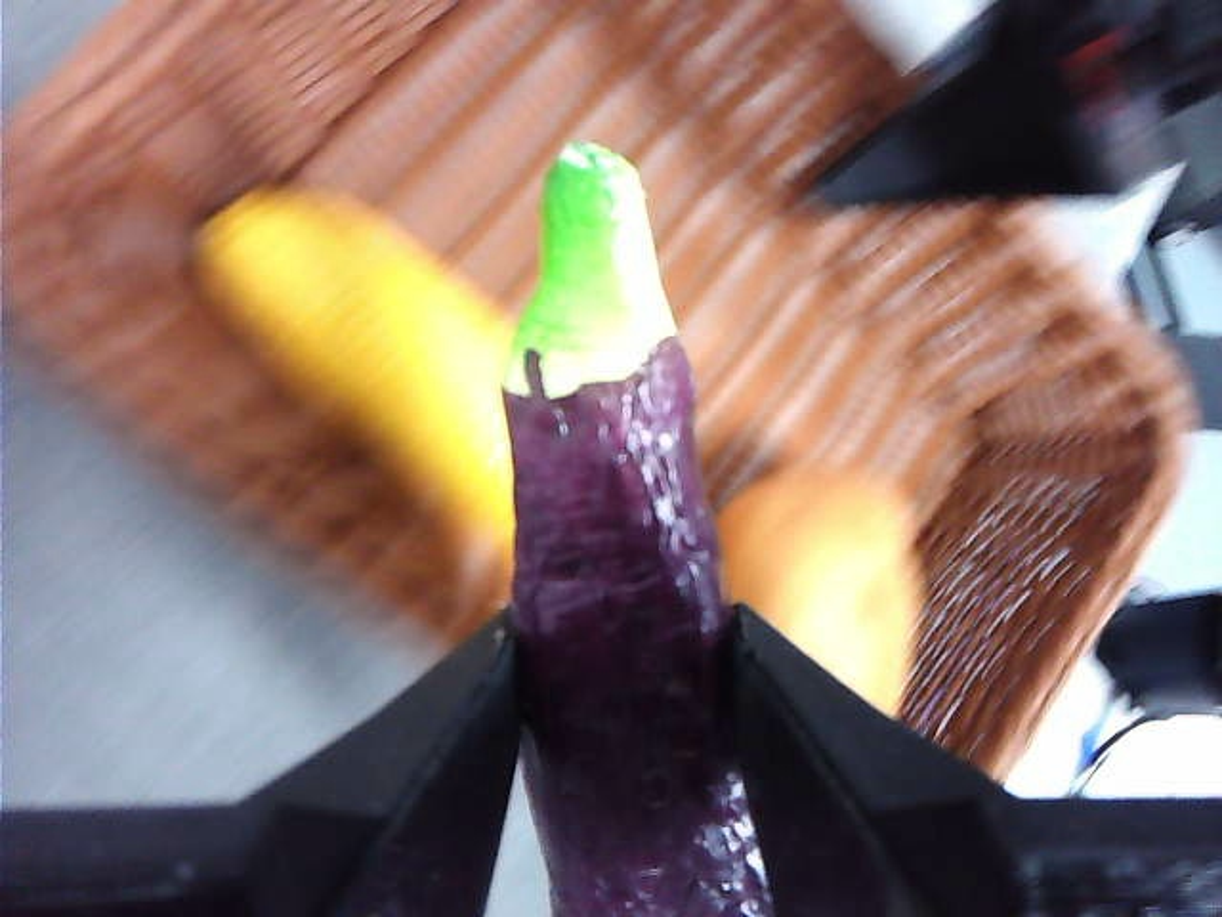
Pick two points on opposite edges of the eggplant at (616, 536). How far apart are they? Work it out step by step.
Physical size ≈ 2.6 cm
Edge pixels: (516, 550), (713, 524)
Apparent size = sqrt((713 - 516)^2 + (550 - 524)^2) = 199 px
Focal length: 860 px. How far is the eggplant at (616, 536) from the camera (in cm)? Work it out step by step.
Depth = focal length * physical size / apparent size = 860 * 2.6 / 199 = 11.2 cm
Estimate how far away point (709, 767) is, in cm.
11.2
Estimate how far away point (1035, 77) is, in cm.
23.8
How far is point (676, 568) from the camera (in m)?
0.111
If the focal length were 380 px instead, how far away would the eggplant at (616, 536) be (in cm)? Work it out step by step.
Depth = focal length * physical size / apparent size = 380 * 2.6 / 199 = 5.0 cm
